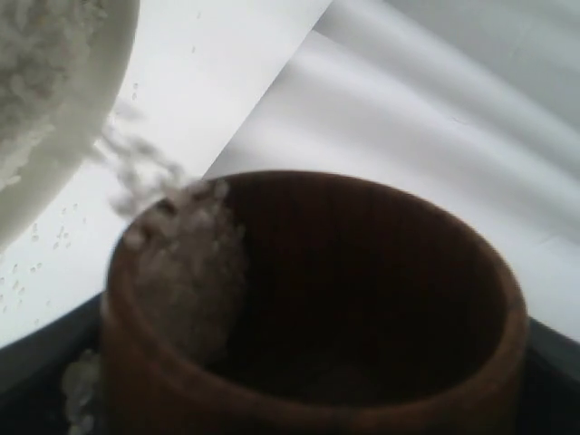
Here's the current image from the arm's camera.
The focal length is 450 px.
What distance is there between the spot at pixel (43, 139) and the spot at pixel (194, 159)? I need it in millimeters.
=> 344 millimeters
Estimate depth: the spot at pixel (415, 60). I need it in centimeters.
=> 73.5 centimeters
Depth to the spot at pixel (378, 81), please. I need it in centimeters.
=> 68.6 centimeters
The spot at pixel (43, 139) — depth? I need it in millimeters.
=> 144 millimeters
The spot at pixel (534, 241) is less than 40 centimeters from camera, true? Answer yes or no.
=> no
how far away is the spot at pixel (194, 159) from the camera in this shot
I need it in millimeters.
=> 486 millimeters
